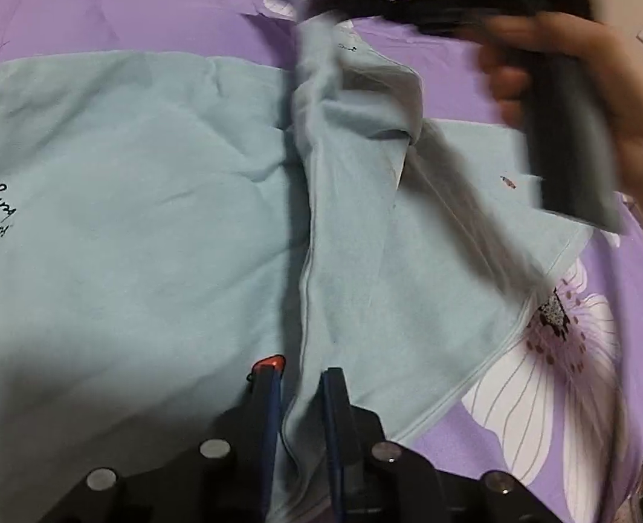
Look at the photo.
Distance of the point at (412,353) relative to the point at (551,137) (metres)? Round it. About 0.10 metres.
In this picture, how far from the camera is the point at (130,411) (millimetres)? That's 86 millimetres.
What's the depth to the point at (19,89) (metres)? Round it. The point at (19,89) sits about 0.10 metres away.
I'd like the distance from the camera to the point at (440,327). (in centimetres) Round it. Approximately 15 centimetres.
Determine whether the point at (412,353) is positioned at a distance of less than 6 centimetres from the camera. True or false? False
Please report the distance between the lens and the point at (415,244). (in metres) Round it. About 0.17 metres from the camera.
